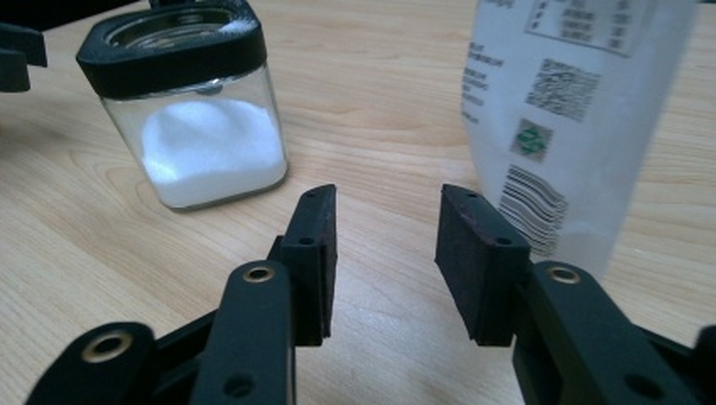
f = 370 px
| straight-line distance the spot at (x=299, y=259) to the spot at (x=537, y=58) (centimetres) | 10 |
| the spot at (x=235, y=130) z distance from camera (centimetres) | 17 |
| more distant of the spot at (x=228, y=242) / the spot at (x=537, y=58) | spot at (x=228, y=242) |
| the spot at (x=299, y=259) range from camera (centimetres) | 7 |
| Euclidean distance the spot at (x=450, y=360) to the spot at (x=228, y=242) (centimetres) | 11 |
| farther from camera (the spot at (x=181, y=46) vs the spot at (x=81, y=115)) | spot at (x=81, y=115) |
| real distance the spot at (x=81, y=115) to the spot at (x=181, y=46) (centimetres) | 21 |
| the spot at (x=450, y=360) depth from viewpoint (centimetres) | 13 |
